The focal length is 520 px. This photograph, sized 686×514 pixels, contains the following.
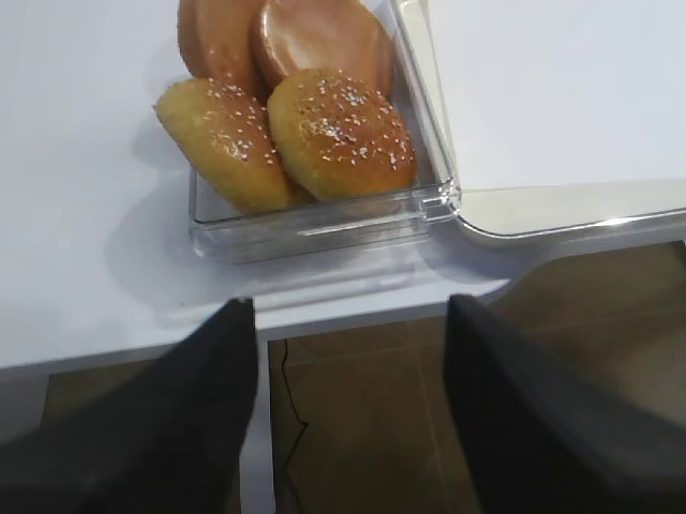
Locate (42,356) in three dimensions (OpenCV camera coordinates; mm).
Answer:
(-159, 65, 278)

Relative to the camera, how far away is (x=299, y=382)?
1085mm

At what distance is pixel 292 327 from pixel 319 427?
82.4cm

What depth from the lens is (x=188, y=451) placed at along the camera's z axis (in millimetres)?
74

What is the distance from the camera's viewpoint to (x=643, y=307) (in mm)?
1154

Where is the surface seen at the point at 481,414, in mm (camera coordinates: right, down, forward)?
(25, 33, 95)

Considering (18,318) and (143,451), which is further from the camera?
(18,318)

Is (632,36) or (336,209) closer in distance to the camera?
(336,209)

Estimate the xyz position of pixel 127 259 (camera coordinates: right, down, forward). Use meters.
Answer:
(-0.127, 0.016, 0.308)

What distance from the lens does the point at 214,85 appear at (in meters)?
0.27

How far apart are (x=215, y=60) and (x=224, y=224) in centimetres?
11.0

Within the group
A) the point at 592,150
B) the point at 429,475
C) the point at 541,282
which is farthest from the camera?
the point at 541,282

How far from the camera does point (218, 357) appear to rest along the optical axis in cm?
9.0

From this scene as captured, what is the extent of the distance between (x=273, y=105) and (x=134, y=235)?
0.12 metres

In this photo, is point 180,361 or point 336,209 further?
point 336,209

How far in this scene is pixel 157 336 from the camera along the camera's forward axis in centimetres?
28.0

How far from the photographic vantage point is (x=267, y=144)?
261 mm

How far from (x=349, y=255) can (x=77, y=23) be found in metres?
0.32

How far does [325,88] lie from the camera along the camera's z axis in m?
0.27

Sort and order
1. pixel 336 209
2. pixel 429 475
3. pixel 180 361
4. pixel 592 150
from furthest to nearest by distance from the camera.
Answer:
pixel 429 475
pixel 592 150
pixel 336 209
pixel 180 361

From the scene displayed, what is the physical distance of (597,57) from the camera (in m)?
0.38

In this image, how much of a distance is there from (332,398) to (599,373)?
546 millimetres

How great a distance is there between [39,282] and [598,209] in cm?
32.2
